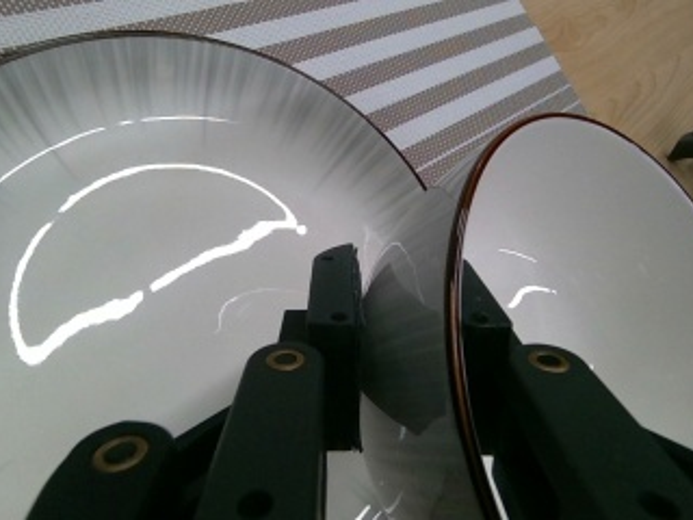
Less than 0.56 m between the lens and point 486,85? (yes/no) yes
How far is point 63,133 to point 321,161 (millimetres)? 87
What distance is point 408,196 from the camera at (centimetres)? 18.2
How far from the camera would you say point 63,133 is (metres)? 0.144
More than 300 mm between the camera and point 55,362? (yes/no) no
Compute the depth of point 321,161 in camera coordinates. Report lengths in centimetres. 18.3
